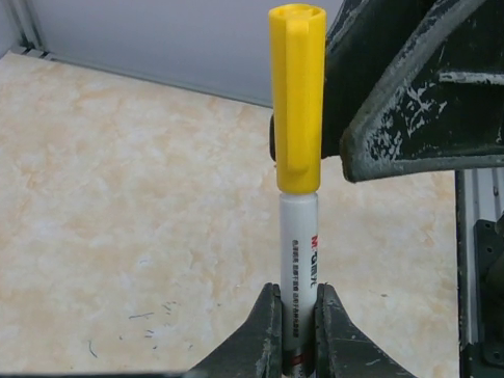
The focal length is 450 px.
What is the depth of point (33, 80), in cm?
66.0
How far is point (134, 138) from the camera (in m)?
0.610
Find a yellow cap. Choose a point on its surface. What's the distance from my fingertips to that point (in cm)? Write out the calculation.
Where the fingertips would meet: at (301, 297), depth ≈ 14.9 cm
Yellow cap: at (298, 20), depth ≈ 9.2 cm
Forward = object depth - fingertip depth = 9.2 - 14.9 = -5.7 cm
Right of the fingertips ≈ -0.1 cm
Down from the fingertips ≈ -6.4 cm
Distance = sqrt(forward^2 + right^2 + down^2) = sqrt((-5.7)^2 + (-0.1)^2 + (-6.4)^2) = 8.6 cm
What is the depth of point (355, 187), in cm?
60.1
